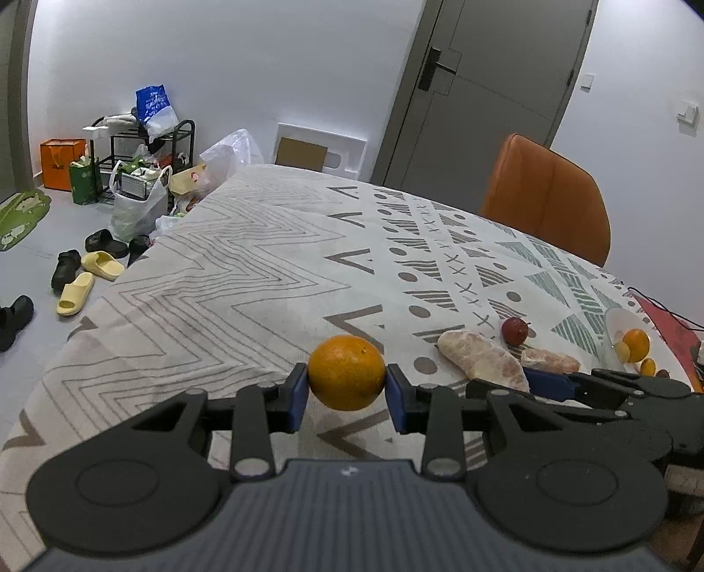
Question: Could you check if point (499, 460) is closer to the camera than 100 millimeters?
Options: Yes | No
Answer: Yes

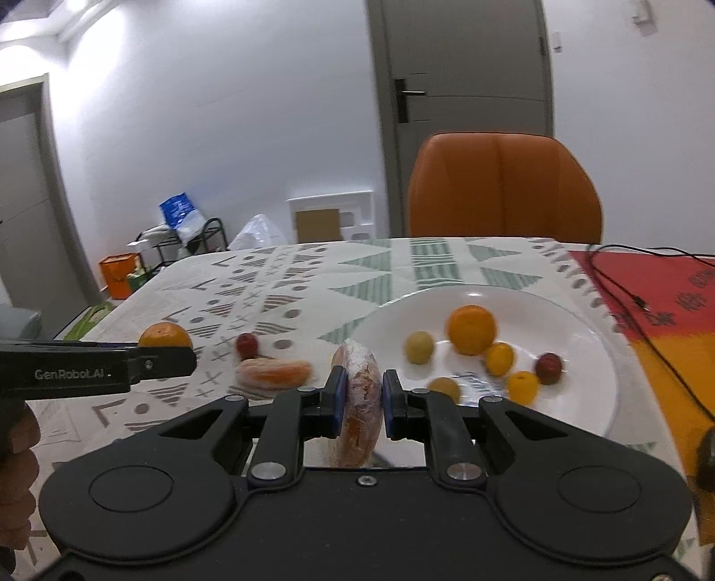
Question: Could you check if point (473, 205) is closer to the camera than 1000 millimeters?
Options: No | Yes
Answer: Yes

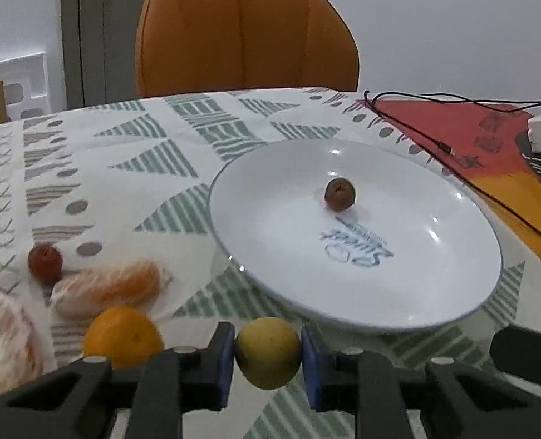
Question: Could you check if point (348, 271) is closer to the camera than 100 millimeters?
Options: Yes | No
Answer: No

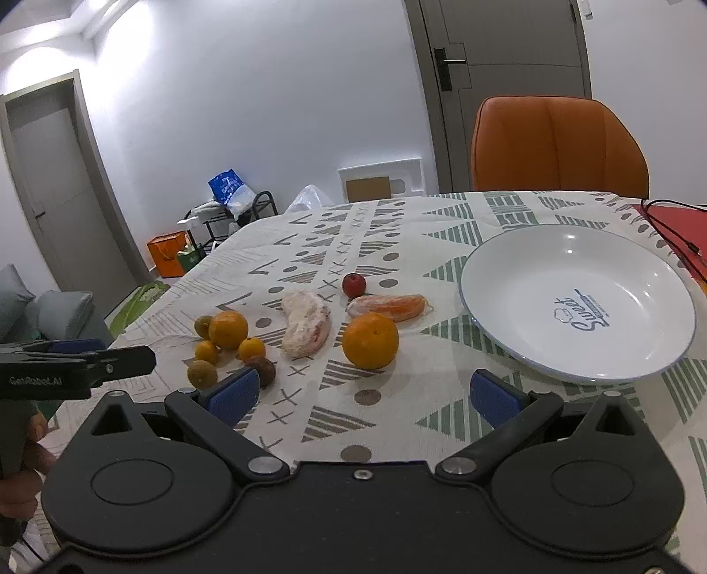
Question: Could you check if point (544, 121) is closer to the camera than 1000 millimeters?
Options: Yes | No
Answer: Yes

